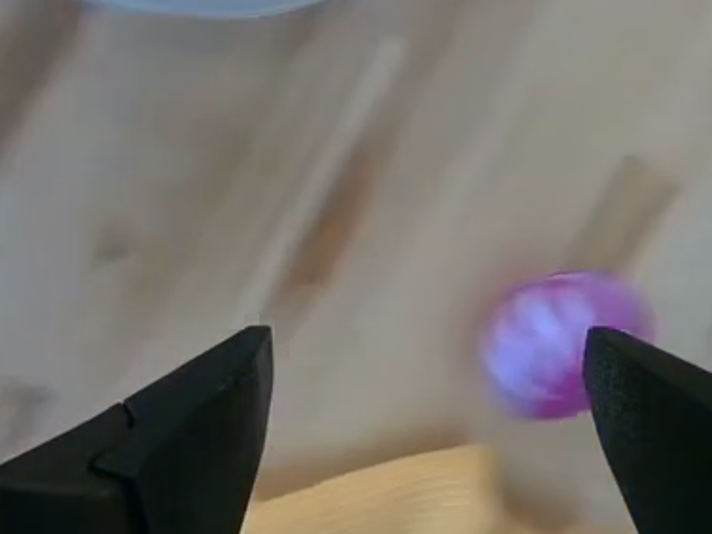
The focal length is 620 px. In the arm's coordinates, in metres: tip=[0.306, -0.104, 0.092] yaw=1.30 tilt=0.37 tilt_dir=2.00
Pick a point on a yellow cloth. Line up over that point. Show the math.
Yellow cloth: at (404, 523)
Spot straight below the gripper: (325, 275)
Error right in the picture ≈ 0.021 m
Error up in the picture ≈ -0.082 m
Picture right, in the arm's axes = (cos(yaw), sin(yaw)) = (cos(1.30), sin(1.30)) = (0.267, 0.964)
Picture up, in the arm's axes = (-sin(yaw), cos(yaw)) = (-0.964, 0.267)
Move = error right × picture right + error up × picture up = 0.021 × (0.267, 0.964) + (-0.082) × (-0.964, 0.267) = (0.085, -0.002) m
New position = tip + move = (0.306, -0.104) + (0.085, -0.002) = (0.391, -0.106) m
Distance to move = √(0.085² + (-0.002)²) = 0.085 m
Lined up before moving (within 0.02 m)? 0.085 ≥ 0.02, so no
